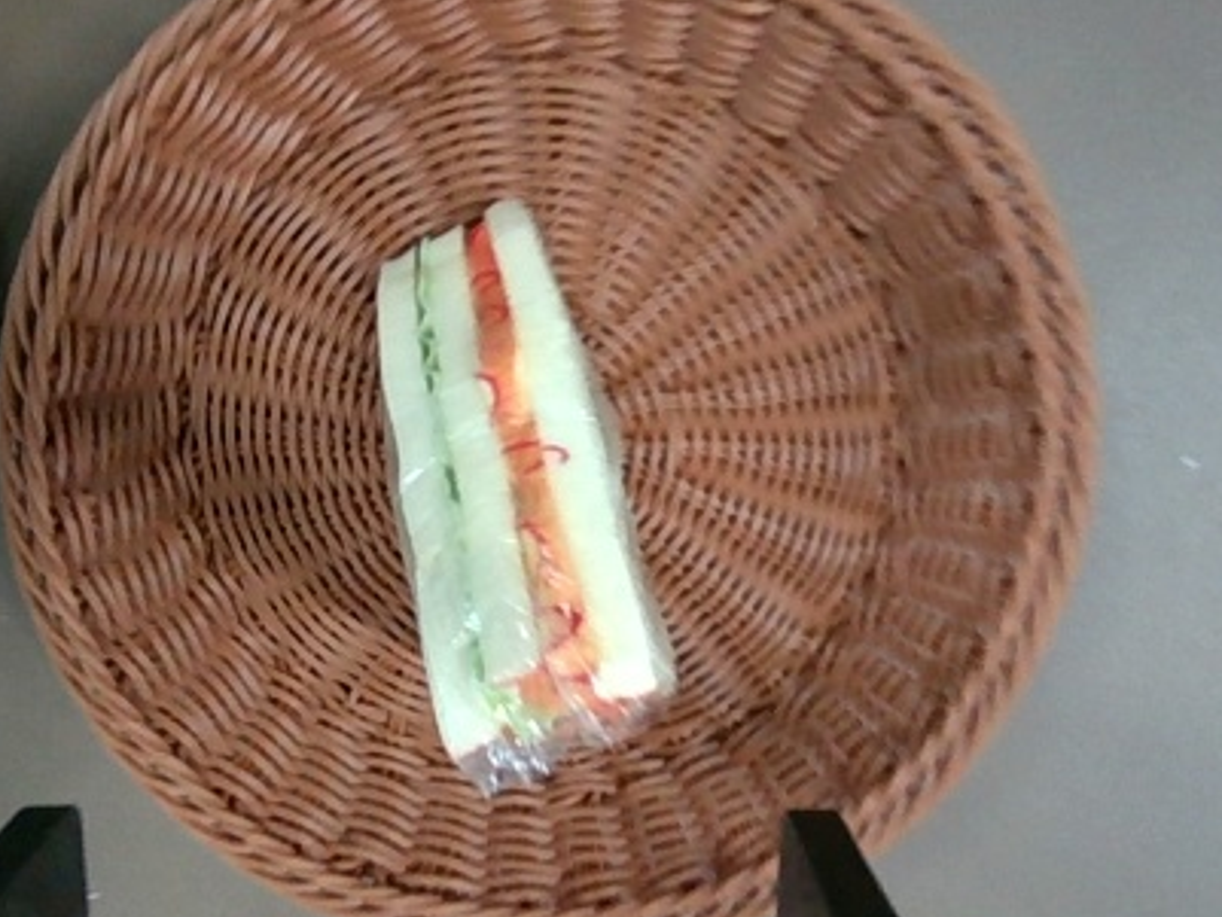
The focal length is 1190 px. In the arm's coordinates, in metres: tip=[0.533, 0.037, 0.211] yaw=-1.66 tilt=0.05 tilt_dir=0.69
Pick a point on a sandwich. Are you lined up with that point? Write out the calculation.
Sandwich: at (516, 507)
Going straight down, the gripper lands at: (486, 633)
Error right in the image ~ 0.006 m
Error up in the image ~ 0.024 m
Image right, in the arm's axes = (cos(yaw), sin(yaw)) = (cos(-1.66), sin(-1.66)) = (-0.089, -0.996)
Image up, in the arm's axes = (-sin(yaw), cos(yaw)) = (0.996, -0.089)
Move = error right * image right + error up * image up = 0.006 * (-0.089, -0.996) + 0.024 * (0.996, -0.089) = (0.023, -0.008) m
New position = tip + move = (0.533, 0.037) + (0.023, -0.008) = (0.556, 0.029) m
Length of the move = sqrt(0.023**2 + (-0.008)**2) = 0.024 m
Lined up (within 0.02 m)? 0.024 >= 0.02, so no
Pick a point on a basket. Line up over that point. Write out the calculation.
Basket: at (888, 187)
Going straight down, the gripper lands at: (486, 633)
Error right in the image ~ 0.106 m
Error up in the image ~ 0.101 m
Image right, in the arm's axes = (cos(yaw), sin(yaw)) = (cos(-1.66), sin(-1.66)) = (-0.089, -0.996)
Image up, in the arm's axes = (-sin(yaw), cos(yaw)) = (0.996, -0.089)
Move = error right * image right + error up * image up = 0.106 * (-0.089, -0.996) + 0.101 * (0.996, -0.089) = (0.091, -0.115) m
New position = tip + move = (0.533, 0.037) + (0.091, -0.115) = (0.624, -0.078) m
Length of the move = sqrt(0.091**2 + (-0.115)**2) = 0.147 m
Lined up before the move (within 0.02 m)? 0.147 >= 0.02, so no
